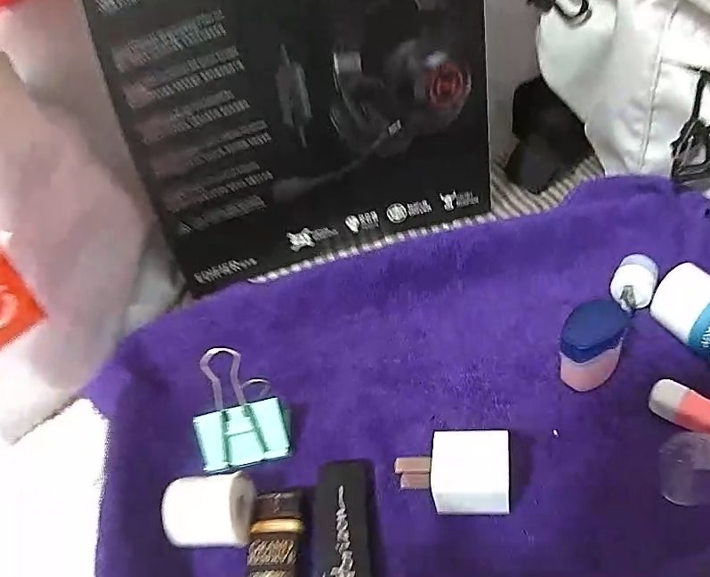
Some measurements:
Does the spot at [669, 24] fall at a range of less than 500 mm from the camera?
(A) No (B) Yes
(B)
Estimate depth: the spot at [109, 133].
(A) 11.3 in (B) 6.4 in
(A)
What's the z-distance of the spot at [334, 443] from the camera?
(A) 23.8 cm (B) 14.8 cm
(A)
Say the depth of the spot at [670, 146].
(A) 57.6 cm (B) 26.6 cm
(B)
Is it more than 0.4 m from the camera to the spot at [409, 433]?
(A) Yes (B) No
(B)
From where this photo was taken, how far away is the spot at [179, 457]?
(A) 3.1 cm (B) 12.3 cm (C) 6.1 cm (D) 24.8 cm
(D)
